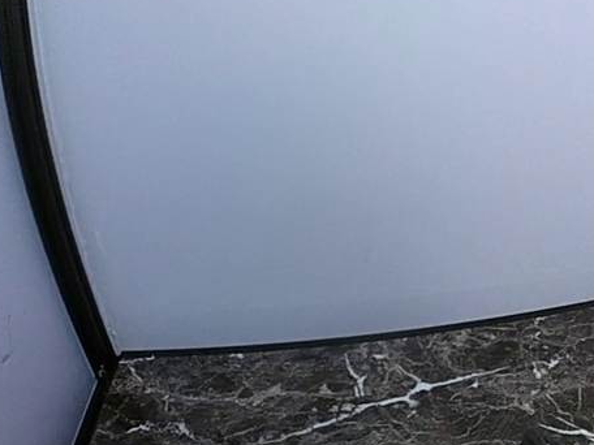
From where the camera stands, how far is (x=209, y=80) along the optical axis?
42.9 cm

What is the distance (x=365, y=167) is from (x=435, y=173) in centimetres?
8.0

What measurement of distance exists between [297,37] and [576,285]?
497 millimetres

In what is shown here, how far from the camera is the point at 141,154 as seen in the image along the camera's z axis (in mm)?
456

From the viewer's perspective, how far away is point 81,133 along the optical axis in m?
0.444

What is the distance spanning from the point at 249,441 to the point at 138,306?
0.229 metres

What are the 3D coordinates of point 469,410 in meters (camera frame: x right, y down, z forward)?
(0.173, 0.191, 0.402)

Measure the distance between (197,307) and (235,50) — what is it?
303 millimetres

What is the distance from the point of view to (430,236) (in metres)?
0.504

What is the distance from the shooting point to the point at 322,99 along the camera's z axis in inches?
17.35

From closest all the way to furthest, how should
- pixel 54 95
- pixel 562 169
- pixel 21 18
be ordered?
pixel 21 18
pixel 54 95
pixel 562 169

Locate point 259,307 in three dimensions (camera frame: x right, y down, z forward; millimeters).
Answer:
(-45, 103, 534)

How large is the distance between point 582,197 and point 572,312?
0.159 meters

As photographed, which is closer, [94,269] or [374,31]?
[374,31]

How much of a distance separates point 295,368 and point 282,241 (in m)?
0.145

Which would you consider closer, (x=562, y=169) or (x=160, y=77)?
(x=160, y=77)

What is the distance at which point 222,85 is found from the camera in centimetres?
43.1

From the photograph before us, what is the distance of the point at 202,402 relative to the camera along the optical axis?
449mm

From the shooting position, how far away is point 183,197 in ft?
1.565

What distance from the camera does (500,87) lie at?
43.8 centimetres

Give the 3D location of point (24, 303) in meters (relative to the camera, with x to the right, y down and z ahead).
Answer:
(-0.290, 0.083, 0.408)

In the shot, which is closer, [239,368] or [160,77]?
[160,77]

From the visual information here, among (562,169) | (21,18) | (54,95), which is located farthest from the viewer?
(562,169)
